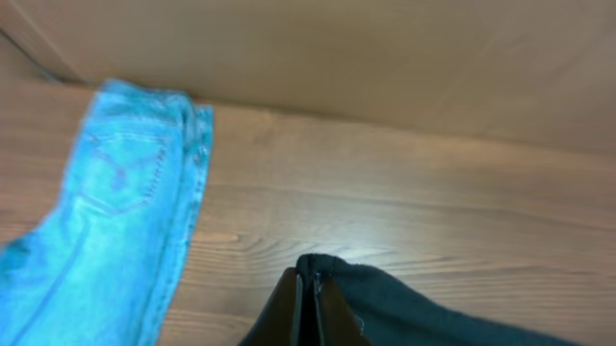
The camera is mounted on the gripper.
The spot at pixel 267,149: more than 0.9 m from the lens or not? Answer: no
